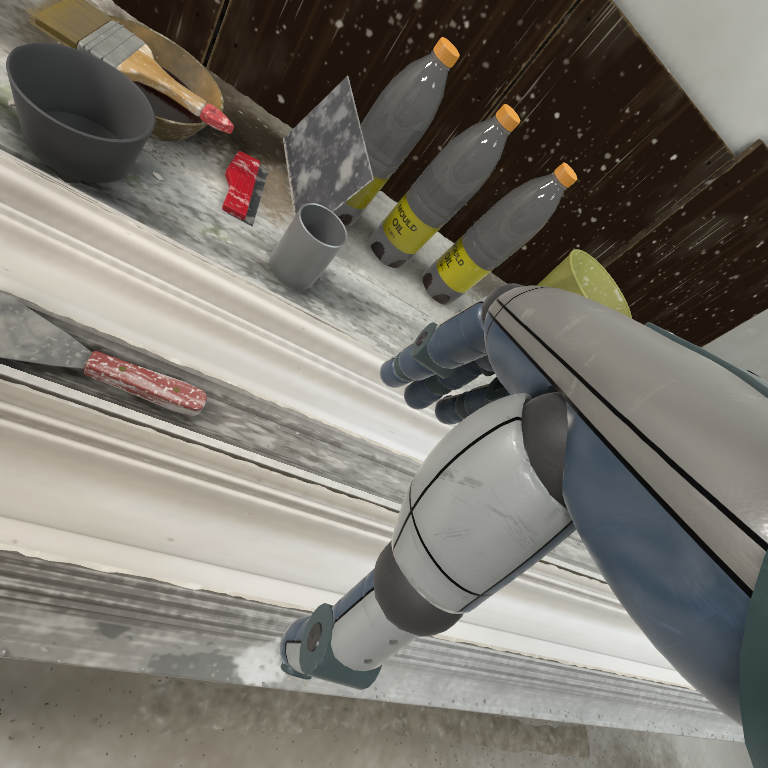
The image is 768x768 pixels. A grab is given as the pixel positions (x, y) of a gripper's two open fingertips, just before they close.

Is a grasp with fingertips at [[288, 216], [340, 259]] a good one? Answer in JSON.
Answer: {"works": true}

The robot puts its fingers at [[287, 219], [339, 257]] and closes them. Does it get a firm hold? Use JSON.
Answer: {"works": true}

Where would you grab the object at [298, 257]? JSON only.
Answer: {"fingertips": [[286, 218], [339, 260]]}

